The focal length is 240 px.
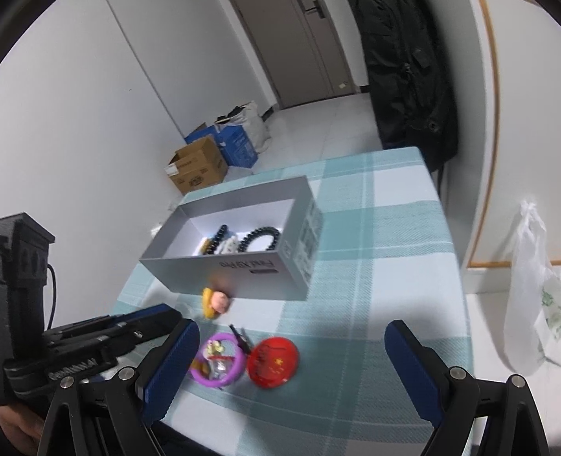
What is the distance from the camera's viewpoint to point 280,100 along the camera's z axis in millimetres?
2404

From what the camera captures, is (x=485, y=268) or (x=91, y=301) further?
(x=91, y=301)

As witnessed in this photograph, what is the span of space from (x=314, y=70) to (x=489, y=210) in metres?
2.339

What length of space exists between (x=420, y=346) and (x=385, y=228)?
0.517 feet

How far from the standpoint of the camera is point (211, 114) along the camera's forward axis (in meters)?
1.605

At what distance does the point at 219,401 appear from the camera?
0.151 metres

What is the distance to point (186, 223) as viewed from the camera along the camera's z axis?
310 millimetres

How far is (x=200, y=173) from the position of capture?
117.3cm

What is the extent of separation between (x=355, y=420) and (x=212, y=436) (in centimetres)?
10.9

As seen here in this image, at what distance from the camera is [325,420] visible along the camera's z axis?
0.116m

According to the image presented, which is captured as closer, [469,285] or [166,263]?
[166,263]

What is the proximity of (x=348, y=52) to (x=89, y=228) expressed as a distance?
243.1cm

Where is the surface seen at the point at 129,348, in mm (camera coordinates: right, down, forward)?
(-94, 70, 113)

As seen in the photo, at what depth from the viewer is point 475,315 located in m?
0.447

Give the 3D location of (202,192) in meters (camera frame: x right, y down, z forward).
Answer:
(-0.155, -0.073, 0.463)

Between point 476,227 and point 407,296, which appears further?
point 476,227

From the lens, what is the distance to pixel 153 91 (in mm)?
1117

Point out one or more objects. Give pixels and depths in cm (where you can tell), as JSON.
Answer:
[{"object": "badge", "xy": [273, 360], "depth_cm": 15.8}, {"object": "bracelet", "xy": [218, 358]}, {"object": "white plastic bag", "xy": [542, 307]}]
